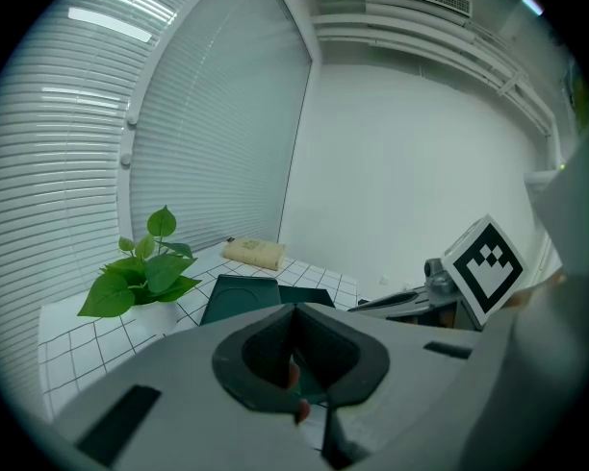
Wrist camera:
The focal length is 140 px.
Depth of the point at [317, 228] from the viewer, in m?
Around 1.233 m.
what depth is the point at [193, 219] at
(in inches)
20.1 in, roughly.
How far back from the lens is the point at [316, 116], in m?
Looks like 1.012 m.
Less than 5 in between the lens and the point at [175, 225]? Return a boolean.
false
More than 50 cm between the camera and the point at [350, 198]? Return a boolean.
true
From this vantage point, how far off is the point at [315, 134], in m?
About 1.051 m from the camera.
